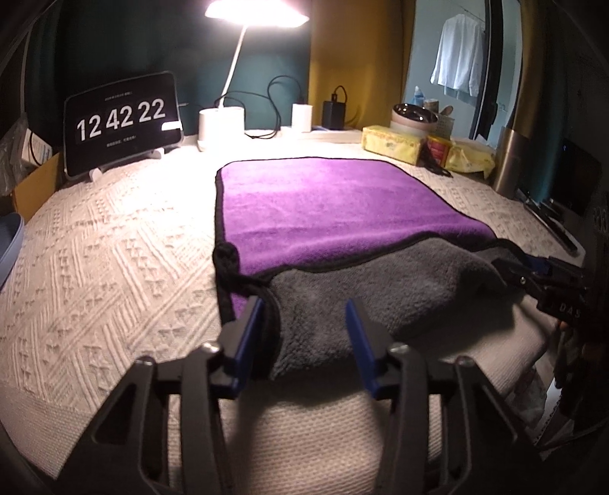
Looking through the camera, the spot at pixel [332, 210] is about twenty-three centimetres away.
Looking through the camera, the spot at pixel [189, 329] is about twelve centimetres away.
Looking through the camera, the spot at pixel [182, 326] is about twelve centimetres away.
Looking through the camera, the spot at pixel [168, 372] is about six centimetres away.
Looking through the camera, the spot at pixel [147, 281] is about fourteen centimetres away.
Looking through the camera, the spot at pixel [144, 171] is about thirty centimetres away.
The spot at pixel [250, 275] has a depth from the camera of fourteen centimetres.
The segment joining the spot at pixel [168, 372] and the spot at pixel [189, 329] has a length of six centimetres.
